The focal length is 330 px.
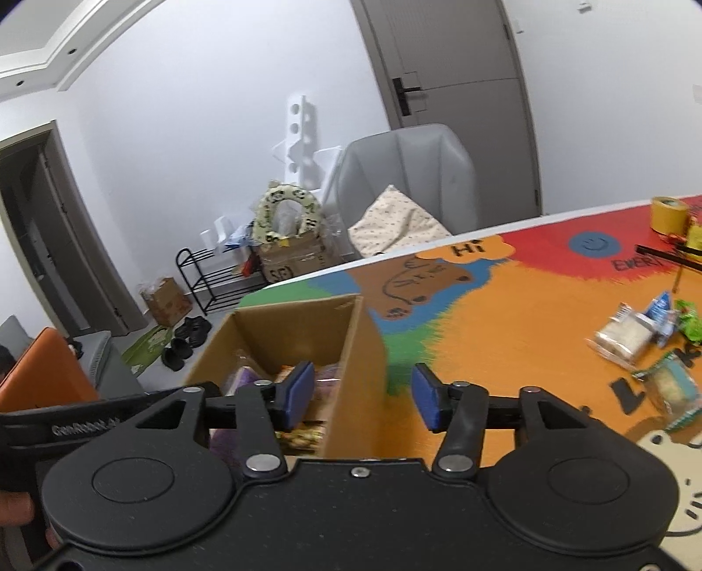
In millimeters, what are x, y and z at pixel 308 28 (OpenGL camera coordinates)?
(-298, 1514, -1437)

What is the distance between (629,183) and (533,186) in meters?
1.00

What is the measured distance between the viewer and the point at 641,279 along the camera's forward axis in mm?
330

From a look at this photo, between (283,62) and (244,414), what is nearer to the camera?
(244,414)

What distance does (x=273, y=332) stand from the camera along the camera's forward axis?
0.35 metres

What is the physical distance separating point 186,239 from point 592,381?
2486mm

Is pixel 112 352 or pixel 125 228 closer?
pixel 112 352

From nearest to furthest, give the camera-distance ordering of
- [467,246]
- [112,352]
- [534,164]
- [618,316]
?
[618,316] < [467,246] < [112,352] < [534,164]

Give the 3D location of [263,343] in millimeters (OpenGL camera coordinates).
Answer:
(-112, -61, -366)

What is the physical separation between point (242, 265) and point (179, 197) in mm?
685

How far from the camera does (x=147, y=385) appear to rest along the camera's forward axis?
68.83 inches

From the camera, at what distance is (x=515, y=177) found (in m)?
1.83

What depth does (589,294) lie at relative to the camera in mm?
351

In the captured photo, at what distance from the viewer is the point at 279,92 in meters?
1.65

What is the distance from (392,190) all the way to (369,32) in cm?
118.9

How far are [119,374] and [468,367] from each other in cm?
168.9

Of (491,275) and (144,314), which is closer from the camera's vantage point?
(491,275)

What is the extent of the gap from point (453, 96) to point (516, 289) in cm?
168.2

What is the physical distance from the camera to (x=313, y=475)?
5.4cm

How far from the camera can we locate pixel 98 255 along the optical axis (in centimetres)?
207.1

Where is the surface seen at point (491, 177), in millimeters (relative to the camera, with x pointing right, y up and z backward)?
(822, 704, -1854)

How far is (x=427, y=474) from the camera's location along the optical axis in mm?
54

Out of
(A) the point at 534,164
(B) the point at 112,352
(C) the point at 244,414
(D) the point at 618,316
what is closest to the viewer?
(C) the point at 244,414
